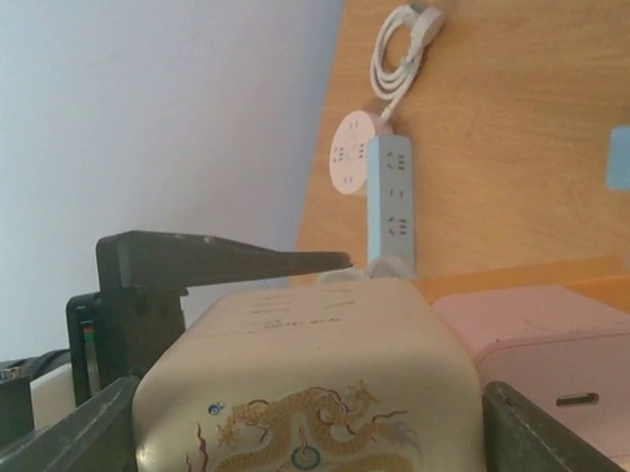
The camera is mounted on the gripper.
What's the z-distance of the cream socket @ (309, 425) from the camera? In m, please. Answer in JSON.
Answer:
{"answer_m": 0.077}
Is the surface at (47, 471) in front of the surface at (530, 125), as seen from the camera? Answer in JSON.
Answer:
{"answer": true}
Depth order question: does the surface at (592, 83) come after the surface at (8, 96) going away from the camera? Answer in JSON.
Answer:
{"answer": false}
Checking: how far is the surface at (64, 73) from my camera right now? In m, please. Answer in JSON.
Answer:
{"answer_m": 0.639}
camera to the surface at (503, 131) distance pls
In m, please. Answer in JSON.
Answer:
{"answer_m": 0.445}
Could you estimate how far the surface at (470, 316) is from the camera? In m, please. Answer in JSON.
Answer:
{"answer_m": 0.111}
